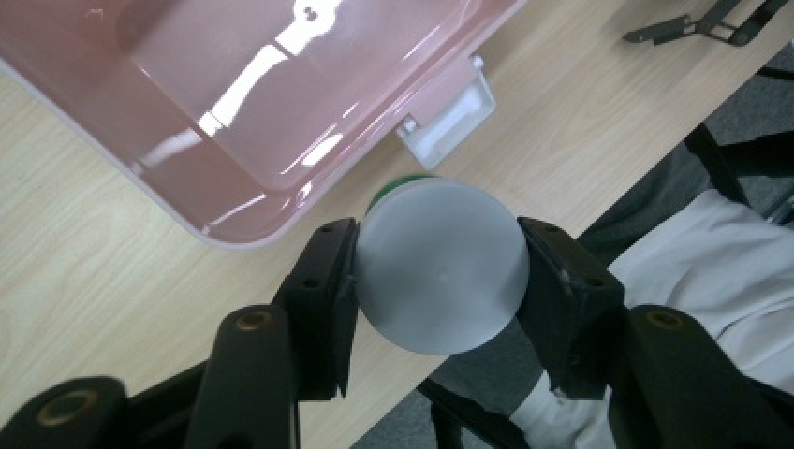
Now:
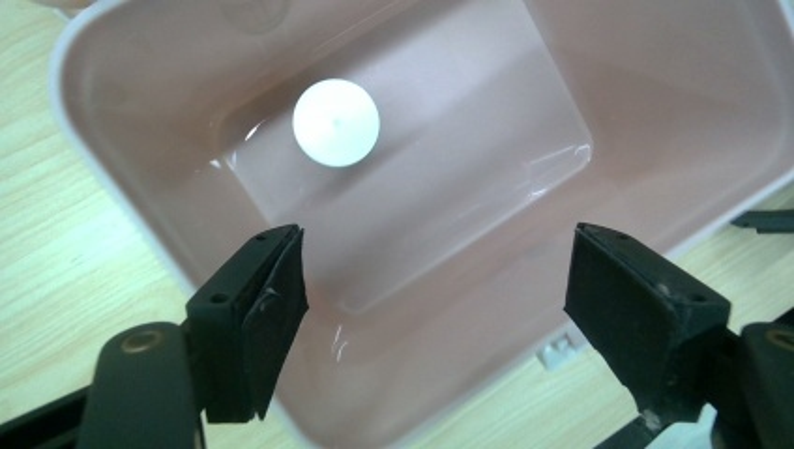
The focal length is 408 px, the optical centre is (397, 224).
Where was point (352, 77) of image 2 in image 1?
out of view
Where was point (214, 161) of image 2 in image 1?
[119, 61]
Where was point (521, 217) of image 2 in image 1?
[423, 70]
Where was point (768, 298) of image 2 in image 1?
[680, 113]
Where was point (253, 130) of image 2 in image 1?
[147, 27]
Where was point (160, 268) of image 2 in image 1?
[100, 173]
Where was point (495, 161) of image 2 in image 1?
[388, 19]
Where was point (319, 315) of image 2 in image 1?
[255, 193]
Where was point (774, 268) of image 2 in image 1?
[683, 83]
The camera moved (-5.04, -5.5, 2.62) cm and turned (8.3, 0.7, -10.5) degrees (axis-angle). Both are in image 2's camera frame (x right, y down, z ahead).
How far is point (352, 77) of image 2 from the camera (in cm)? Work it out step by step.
Match in image 1: out of view, so can't triangulate
Estimated depth ≈ 23.9 cm
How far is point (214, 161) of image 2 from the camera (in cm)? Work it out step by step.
Match in image 1: (119, 61)
Lens distortion: small
Without the rotation = (119, 61) rotated by (-8.3, -0.7, 10.5) degrees = (154, 80)
Parallax in y = 80 - 161 = -81 px
Pixels from centre = 80 - 224 = -144 px
Depth = (focal length · move down - pixels from centre · move ahead) / parallax = (408 · (-5.5) - (-144) · 2.62) / (-81) = (-2244 - (-377.28)) / (-81) = -1866.72 / (-81) = 23.0 cm
